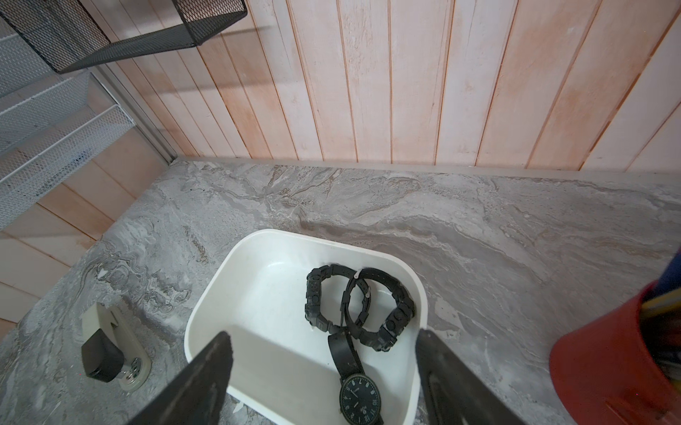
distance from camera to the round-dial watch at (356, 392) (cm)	23.4
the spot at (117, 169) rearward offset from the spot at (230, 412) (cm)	29.5
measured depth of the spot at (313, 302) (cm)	26.7
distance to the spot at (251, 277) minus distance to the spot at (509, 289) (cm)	6.8
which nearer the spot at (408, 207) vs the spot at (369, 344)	spot at (369, 344)
